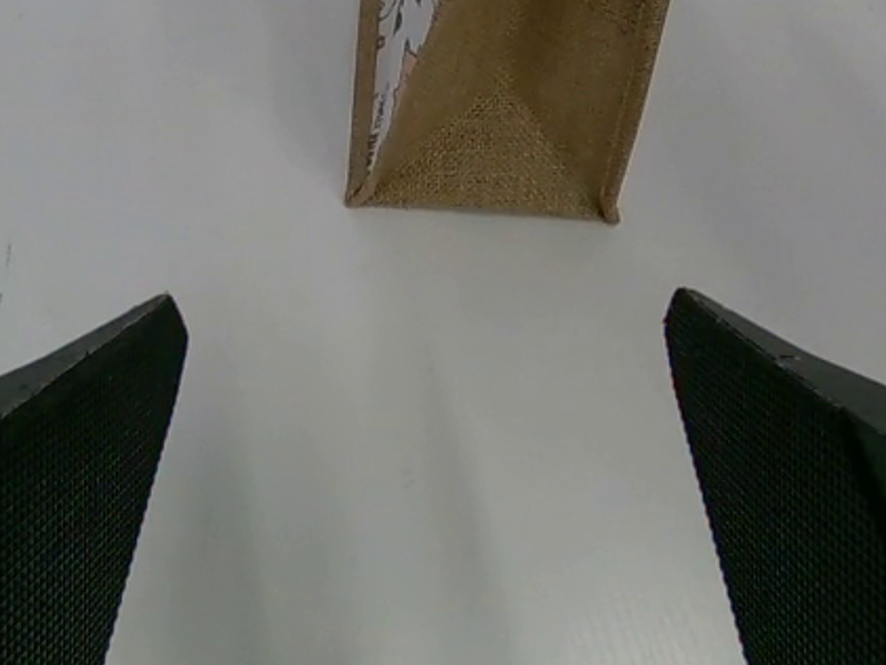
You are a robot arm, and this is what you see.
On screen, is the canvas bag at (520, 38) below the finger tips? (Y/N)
N.
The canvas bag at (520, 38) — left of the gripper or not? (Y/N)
N.
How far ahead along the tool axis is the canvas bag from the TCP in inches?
7.5 inches.
